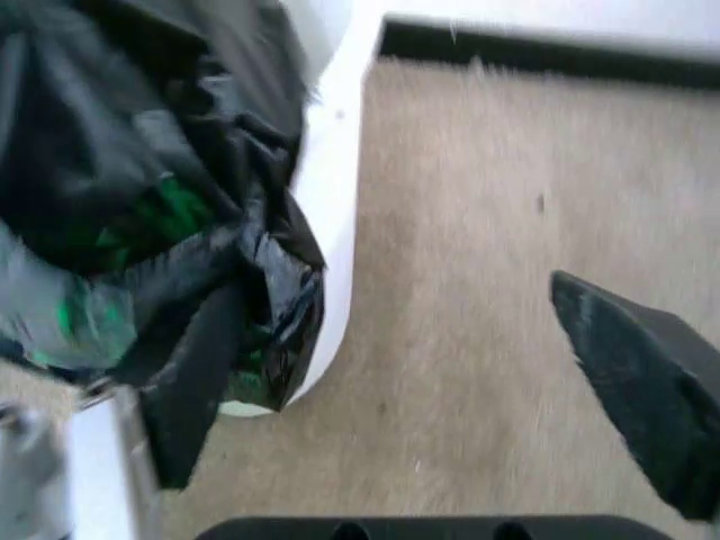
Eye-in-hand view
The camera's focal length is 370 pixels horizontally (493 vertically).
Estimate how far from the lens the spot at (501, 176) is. 47.9 cm or so.
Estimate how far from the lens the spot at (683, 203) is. 45.4 cm or so.
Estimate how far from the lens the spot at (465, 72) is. 56.4 cm or so.
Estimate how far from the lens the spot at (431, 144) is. 50.9 cm or so.
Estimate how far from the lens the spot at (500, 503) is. 31.9 cm or so.
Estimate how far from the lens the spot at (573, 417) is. 34.9 cm or so.
